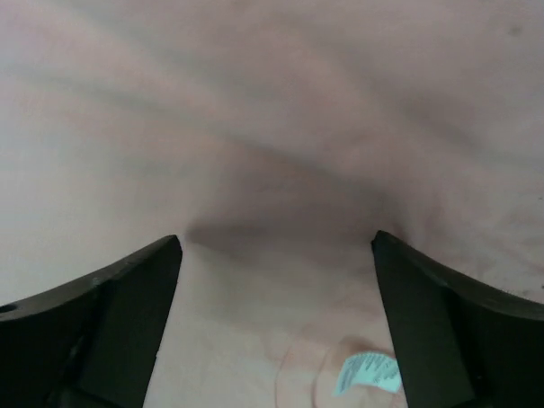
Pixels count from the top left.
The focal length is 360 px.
In this wrist-camera shot, is the small label at 369,368 to the right or the left of the pink cloth at 271,119?
Right.
If the robot picked up the small label at 369,368, which way would it have to carry it in the image to reach the pink cloth at 271,119, down or up?
Up.
